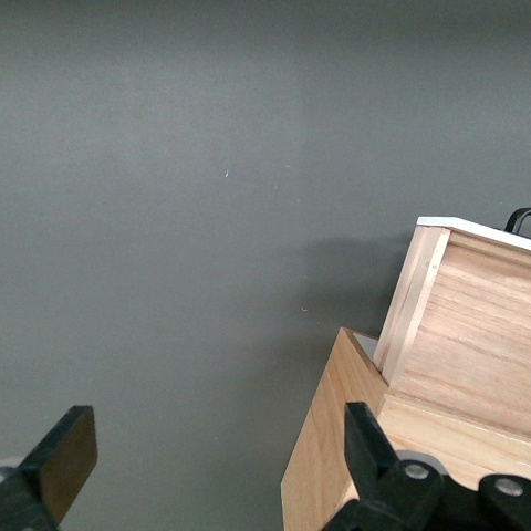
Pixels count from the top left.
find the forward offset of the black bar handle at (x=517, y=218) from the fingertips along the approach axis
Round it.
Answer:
0.26 m
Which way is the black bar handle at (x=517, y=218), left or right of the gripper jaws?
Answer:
right
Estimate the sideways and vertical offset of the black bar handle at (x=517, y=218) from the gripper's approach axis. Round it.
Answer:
right: 0.27 m, up: 0.09 m
